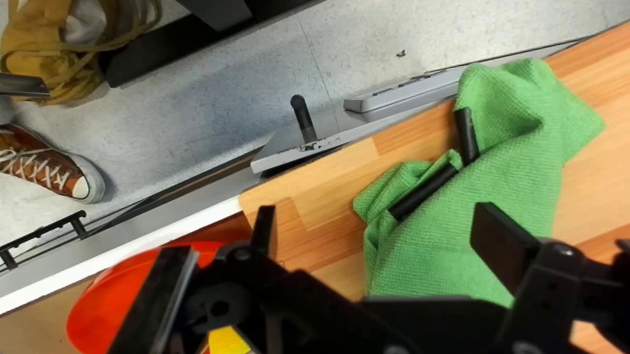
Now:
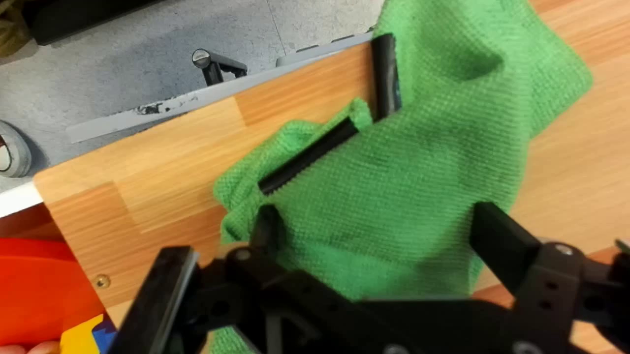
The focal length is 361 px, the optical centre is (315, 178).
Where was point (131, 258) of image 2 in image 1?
[299, 249]
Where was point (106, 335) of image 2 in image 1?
hidden
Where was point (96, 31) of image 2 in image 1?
[158, 72]
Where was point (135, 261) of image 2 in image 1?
[301, 250]
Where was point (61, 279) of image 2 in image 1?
hidden
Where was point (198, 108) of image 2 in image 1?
[344, 145]
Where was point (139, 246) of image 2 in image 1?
[304, 239]
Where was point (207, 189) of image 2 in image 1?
[352, 198]
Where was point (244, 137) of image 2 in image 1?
[378, 162]
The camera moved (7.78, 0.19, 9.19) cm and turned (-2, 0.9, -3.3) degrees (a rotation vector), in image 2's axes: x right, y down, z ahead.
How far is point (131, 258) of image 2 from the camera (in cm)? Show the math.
Same point in image 1: (299, 249)
Lens distortion: small
Without the rotation = (299, 249) rotated by (2, -0.9, 3.3) degrees = (290, 235)
Parallax in x = 290 − 131 = 159 px
Pixels from centre = 290 − 315 = -25 px
Depth = (focal length × move right − pixels from centre × move ahead) ÷ parallax = (361 × 7.78 − (-25) × 9.19) ÷ 159 = (2808.58 − (-229.75)) ÷ 159 = 3038.33 ÷ 159 = 19.1 cm
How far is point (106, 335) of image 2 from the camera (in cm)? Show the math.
Same point in image 1: hidden, so can't triangulate
Depth by eye ≈ 27.8 cm
